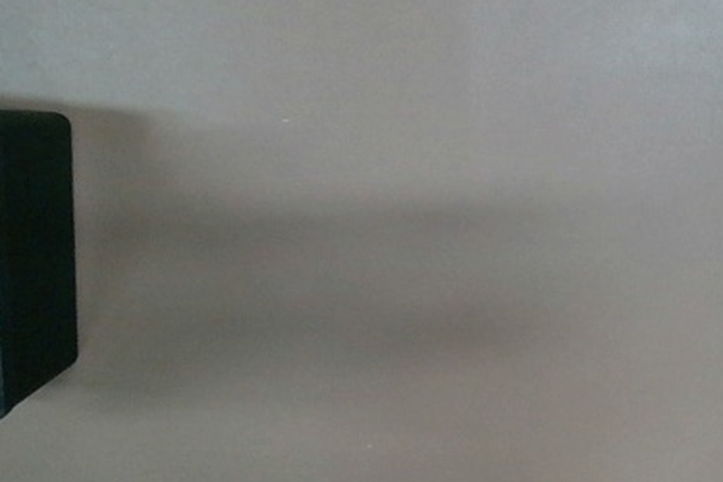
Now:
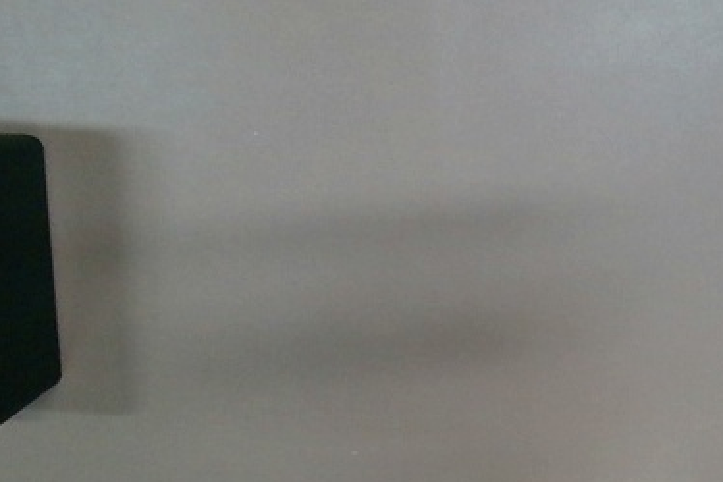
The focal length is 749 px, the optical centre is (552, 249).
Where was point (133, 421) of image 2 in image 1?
[148, 404]
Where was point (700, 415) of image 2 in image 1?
[718, 421]
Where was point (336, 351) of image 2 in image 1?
[356, 343]
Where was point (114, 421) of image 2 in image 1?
[129, 403]
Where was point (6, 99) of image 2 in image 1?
[36, 75]
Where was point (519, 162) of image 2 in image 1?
[549, 161]
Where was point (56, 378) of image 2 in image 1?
[73, 358]
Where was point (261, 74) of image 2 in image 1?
[293, 61]
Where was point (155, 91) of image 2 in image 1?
[185, 74]
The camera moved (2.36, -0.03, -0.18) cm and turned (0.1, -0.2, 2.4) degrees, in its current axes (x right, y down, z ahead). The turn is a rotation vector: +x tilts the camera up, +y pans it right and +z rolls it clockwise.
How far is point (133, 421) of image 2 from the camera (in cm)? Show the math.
In image 1: (148, 404)
Lens distortion: small
Corrected for the turn = (148, 404) rotated by (-0.1, 0.2, -2.4) degrees = (158, 422)
Shift in x = 158 - 133 = 25 px
Pixels from centre = 158 - 552 = -394 px
Depth = (focal length * move right - pixels from centre * move ahead) / shift = (749 * 2.36 - (-394) * (-0.18)) / 25 = (1767.64 - 70.92) / 25 = 1696.72 / 25 = 67.9 cm
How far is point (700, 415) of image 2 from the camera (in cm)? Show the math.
In image 1: (718, 421)
Lens distortion: small
Corrected for the turn = (718, 421) rotated by (-0.1, 0.2, -2.4) degrees = (728, 415)
Shift in x = 728 - 700 = 28 px
Pixels from centre = 728 - 552 = 176 px
Depth = (focal length * move right - pixels from centre * move ahead) / shift = (749 * 2.36 - 176 * (-0.18)) / 28 = (1767.64 - (-31.68)) / 28 = 1799.32 / 28 = 64.3 cm
